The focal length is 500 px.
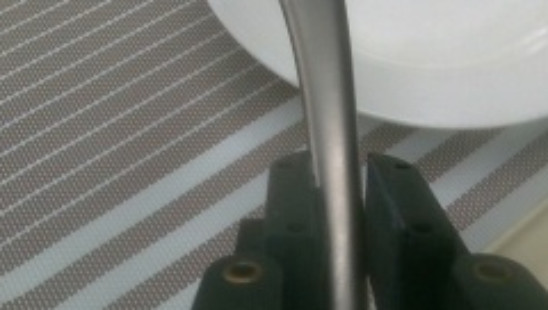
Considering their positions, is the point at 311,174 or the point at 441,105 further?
the point at 441,105

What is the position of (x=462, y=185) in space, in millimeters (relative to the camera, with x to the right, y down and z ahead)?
(77, 13, 200)

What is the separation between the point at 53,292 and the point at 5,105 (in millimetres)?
91

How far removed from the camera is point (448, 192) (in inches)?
7.83

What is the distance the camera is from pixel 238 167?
0.678 ft

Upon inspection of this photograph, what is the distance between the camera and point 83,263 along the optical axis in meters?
0.191

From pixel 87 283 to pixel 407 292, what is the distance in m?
0.148

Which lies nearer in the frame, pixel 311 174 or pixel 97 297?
pixel 311 174

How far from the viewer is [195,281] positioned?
7.35 inches

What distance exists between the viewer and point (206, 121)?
0.217m

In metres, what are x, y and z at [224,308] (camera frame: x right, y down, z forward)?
(-0.006, 0.019, 0.062)

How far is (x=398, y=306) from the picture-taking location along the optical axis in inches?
2.94

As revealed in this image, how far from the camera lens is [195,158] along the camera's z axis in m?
0.209

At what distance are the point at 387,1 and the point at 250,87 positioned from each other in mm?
79

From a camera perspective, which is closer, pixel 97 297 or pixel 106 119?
pixel 97 297

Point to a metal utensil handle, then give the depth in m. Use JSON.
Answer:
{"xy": [320, 96], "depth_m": 0.102}

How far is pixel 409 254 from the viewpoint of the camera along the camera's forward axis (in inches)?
2.86

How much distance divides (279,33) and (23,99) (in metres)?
0.120
